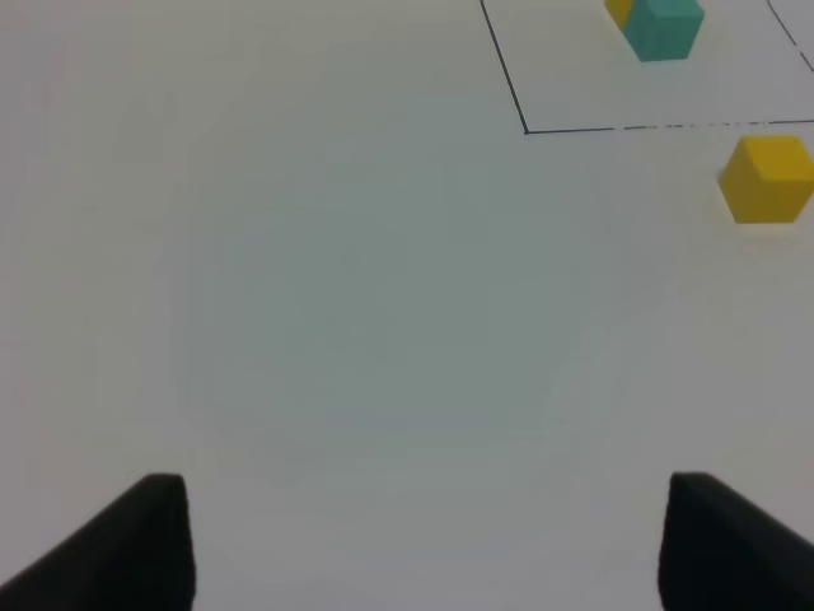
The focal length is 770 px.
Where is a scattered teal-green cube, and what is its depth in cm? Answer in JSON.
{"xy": [663, 28], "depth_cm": 57.8}
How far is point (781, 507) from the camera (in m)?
0.37
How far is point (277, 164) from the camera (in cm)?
49.8
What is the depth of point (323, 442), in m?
0.38
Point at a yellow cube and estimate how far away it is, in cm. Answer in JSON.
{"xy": [767, 178], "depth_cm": 47.1}
